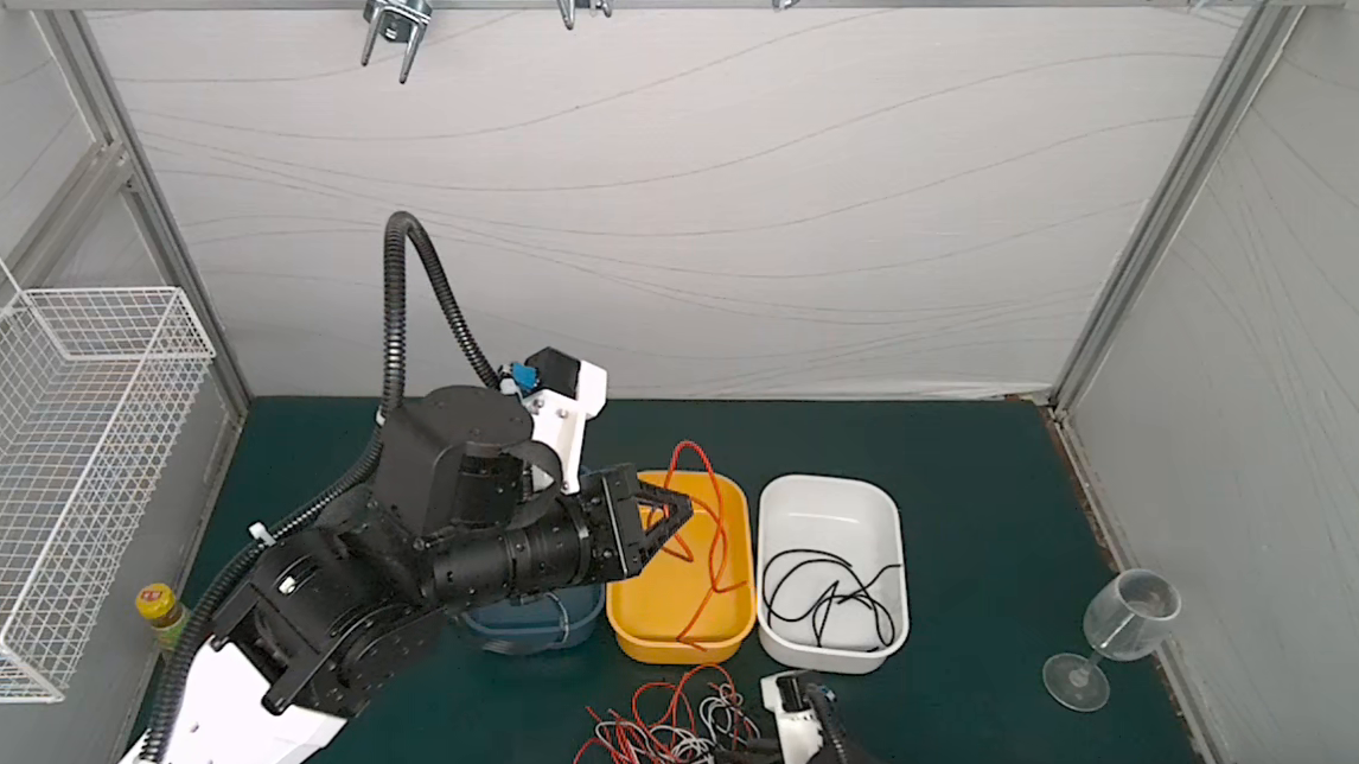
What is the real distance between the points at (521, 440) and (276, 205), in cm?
75.2
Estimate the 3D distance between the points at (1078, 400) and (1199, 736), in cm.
49.3
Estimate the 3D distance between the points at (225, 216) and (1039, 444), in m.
1.10
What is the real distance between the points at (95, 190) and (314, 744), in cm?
75.1
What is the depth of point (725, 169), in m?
0.99
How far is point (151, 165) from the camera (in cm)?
98.1
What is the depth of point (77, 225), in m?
0.85
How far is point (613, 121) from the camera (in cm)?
94.0
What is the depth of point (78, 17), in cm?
85.0
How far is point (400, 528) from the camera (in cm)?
42.6
